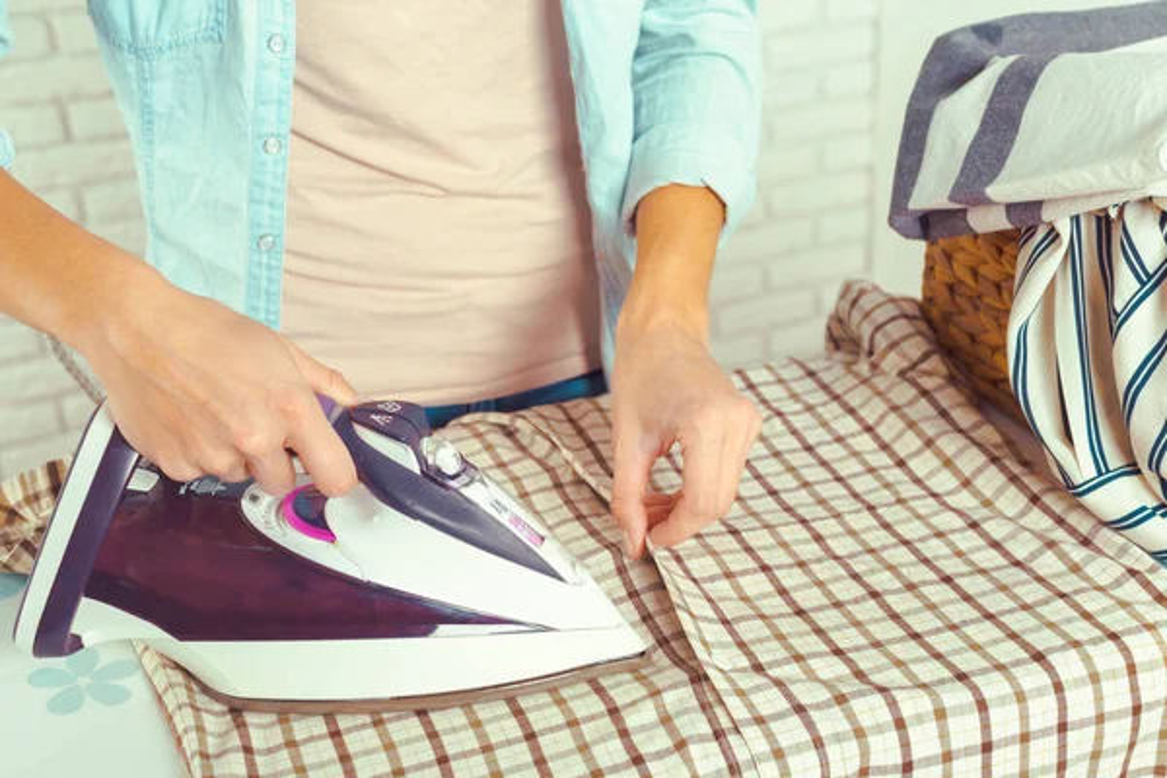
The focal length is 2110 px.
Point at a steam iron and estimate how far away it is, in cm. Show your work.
Location: (319, 578)
Edges: (39, 555), (623, 619)
Span in pixels = √((623 - 39)² + (619 - 555)²) = 587 px
Real span ≈ 28.8 cm
Distance = focal length × real span / span in pixels = 2110 × 28.8 / 587 = 103.5 cm
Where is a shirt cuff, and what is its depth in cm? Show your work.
Location: (689, 172)
Edges: (631, 168), (755, 177)
Span in pixels = √((755 - 631)² + (177 - 168)²) = 124 px
Real span ≈ 7.1 cm
Distance = focal length × real span / span in pixels = 2110 × 7.1 / 124 = 120.8 cm
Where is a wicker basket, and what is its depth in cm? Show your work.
Location: (975, 308)
Edges: (963, 236), (994, 405)
Span in pixels = √((994 - 963)² + (405 - 236)²) = 172 px
Real span ≈ 10.3 cm
Distance = focal length × real span / span in pixels = 2110 × 10.3 / 172 = 126.4 cm
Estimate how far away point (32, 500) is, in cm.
116.5
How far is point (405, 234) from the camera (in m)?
1.239
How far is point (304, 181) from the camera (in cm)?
121.4
